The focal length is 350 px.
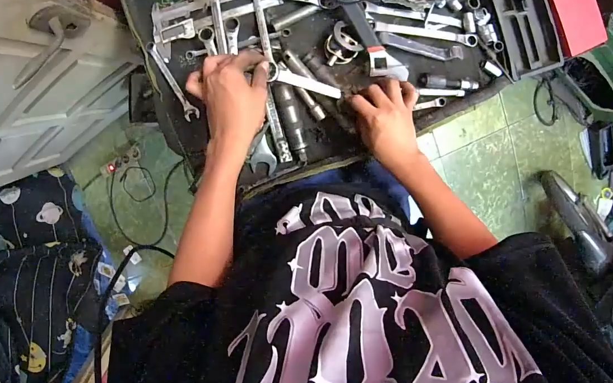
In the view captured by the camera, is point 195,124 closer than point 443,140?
Yes

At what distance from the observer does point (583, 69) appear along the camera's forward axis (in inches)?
45.10

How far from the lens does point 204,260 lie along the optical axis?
38.9 centimetres

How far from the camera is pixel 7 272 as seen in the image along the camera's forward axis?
89.4cm

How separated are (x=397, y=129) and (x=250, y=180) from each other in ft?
0.883

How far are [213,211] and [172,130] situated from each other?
0.223 m

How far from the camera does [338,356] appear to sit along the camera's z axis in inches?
8.56

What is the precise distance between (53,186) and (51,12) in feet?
3.701

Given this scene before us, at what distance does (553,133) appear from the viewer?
1.362m

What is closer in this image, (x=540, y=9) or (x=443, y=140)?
(x=540, y=9)

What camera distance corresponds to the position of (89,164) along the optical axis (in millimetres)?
1312

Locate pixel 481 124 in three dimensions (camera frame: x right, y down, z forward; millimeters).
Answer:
(759, -281, 1347)

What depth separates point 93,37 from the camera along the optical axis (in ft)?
1.727

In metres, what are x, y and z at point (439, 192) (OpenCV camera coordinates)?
(0.181, 0.004, 0.451)

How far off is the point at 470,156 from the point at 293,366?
138.2 cm

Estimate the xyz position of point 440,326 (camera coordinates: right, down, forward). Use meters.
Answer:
(0.098, 0.102, 0.229)

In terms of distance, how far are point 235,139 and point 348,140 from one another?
22.7 centimetres

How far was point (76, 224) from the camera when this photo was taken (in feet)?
3.961

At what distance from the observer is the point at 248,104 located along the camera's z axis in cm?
41.2

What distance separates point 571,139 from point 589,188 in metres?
0.356
